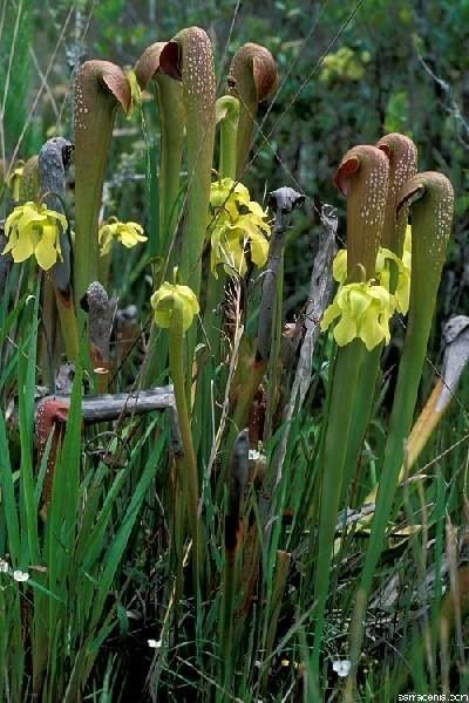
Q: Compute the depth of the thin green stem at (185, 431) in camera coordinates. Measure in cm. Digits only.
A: 122
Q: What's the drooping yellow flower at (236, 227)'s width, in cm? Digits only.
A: 5
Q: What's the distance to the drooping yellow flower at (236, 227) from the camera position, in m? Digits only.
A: 1.30
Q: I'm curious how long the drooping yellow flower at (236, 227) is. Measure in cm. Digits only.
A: 8
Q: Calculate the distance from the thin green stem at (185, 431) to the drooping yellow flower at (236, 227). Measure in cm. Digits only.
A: 18
